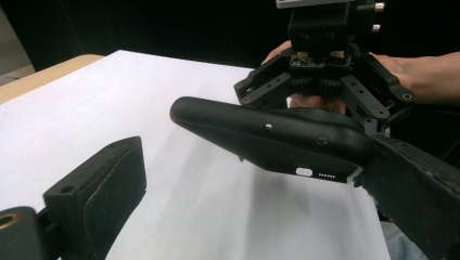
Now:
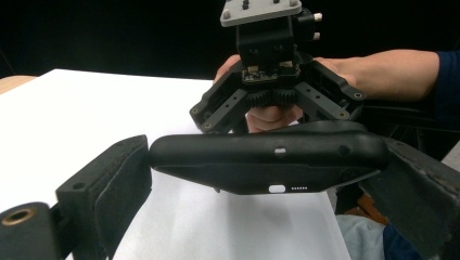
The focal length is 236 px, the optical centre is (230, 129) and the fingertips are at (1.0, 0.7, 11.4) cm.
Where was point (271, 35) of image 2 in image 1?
[324, 21]
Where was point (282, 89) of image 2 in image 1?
[327, 79]
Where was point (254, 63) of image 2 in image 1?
[303, 48]
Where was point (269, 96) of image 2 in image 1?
[313, 85]
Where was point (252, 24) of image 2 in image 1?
[308, 8]
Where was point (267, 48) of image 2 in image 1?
[318, 34]
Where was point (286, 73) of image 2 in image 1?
[335, 63]
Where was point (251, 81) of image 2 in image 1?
[297, 66]
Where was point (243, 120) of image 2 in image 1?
[283, 104]
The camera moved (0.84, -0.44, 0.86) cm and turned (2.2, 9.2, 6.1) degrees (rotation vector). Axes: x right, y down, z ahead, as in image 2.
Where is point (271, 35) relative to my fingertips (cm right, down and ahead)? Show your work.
Same point in image 1: (324, 21)
Lens distortion: small
With the camera's turn undone = (324, 21) rotated by (-2.2, -9.2, -6.1) degrees = (271, 29)
Shift in y = 29 − 35 = -6 px, too small to triangulate
Depth by eye ≈ 16.6 cm
Right of the camera = (x − centre x) × depth / focal length = (271 − 230) × 16.6 / 236 = 2.9 cm
Down from the camera = (y − centre y) × depth / focal length = (35 − 129) × 16.6 / 236 = -6.6 cm
From the fingertips = (right, down, depth) − fingertips = (2.9, -6.6, 16.6) − (1.0, 0.7, 11.4) = (1.9, -7.3, 5.2) cm
Would the fingertips close on that exact spot? no
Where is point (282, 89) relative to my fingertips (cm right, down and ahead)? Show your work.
Same point in image 1: (327, 79)
Lens distortion: small
With the camera's turn undone = (327, 79) rotated by (-2.2, -9.2, -6.1) degrees = (280, 83)
Shift in y = 83 − 89 = -6 px, too small to triangulate
Depth by eye ≈ 19.5 cm
Right of the camera = (x − centre x) × depth / focal length = (282 − 230) × 19.5 / 236 = 4.3 cm
Down from the camera = (y − centre y) × depth / focal length = (89 − 129) × 19.5 / 236 = -3.3 cm
From the fingertips = (right, down, depth) − fingertips = (4.3, -3.3, 19.5) − (1.0, 0.7, 11.4) = (3.3, -4.0, 8.1) cm
Would the fingertips close on that exact spot? no
